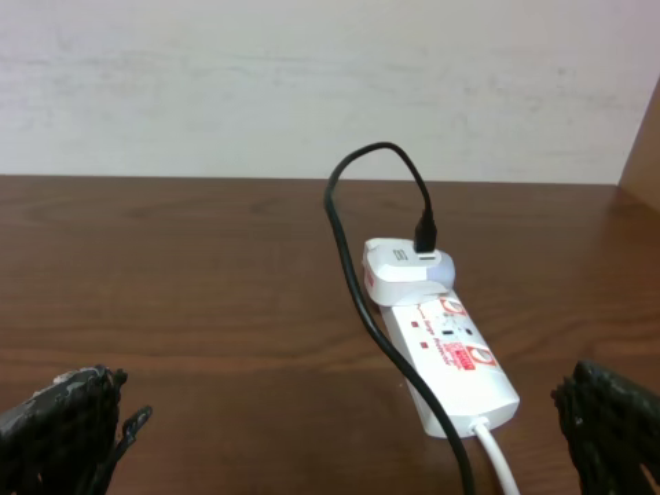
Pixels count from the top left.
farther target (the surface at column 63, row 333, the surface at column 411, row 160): the surface at column 411, row 160
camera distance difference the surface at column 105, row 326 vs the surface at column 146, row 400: 5.6 cm
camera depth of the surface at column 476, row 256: 48.2 cm
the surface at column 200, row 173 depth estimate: 60.6 cm
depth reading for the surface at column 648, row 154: 64.1 cm
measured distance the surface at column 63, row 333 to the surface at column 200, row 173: 31.2 cm
